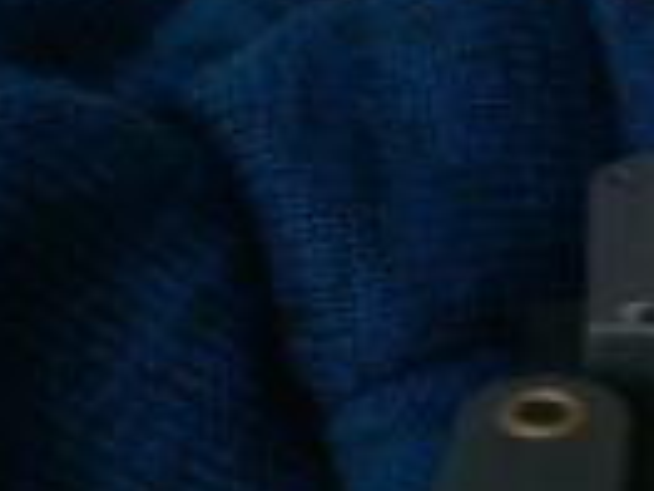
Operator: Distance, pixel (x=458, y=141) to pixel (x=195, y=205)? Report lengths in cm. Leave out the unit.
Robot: 2.5
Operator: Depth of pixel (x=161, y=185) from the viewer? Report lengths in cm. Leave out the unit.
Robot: 10.4
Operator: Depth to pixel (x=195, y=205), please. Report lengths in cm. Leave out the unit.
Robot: 10.5
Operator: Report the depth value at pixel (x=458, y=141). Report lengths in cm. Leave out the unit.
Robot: 10.2
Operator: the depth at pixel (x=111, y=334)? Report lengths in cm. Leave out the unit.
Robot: 10.2
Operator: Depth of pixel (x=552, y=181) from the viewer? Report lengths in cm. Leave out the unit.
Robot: 9.9
